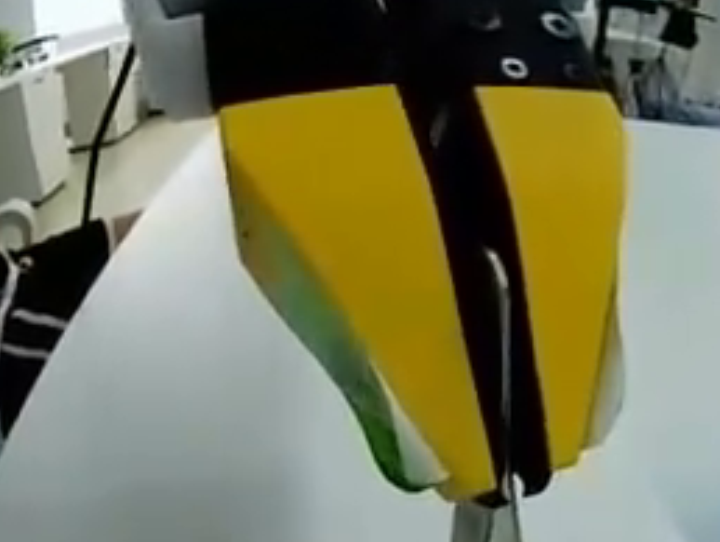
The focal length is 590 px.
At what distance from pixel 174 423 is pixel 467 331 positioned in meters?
0.186

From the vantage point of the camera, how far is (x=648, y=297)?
0.916 feet

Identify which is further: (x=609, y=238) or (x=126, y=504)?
(x=126, y=504)

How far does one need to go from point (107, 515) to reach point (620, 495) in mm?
177

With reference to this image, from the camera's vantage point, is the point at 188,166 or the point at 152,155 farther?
the point at 152,155

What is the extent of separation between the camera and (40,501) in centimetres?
18.6

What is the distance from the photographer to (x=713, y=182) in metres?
0.450

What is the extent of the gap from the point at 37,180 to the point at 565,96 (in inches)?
129.33

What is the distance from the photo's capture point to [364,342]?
59 millimetres

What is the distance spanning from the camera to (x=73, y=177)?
10.358 feet

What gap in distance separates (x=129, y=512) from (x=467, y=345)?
16.7 centimetres

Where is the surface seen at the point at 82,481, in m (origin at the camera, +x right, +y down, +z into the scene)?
(-0.108, 0.071, 0.194)

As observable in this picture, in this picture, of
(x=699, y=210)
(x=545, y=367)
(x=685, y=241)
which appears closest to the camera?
(x=545, y=367)

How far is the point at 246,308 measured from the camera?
0.957ft

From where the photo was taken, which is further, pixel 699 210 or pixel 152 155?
pixel 152 155

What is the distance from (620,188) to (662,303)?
242mm

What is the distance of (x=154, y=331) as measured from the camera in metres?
0.281

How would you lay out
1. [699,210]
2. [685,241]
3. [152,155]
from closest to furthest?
[685,241], [699,210], [152,155]

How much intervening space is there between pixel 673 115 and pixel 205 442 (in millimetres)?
2189

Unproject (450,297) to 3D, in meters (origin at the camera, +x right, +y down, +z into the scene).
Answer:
(0.009, 0.003, 0.060)

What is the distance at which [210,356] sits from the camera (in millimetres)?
258

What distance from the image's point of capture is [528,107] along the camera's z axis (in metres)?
0.071

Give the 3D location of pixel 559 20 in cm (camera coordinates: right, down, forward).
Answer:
(2.7, -3.9, 8.0)
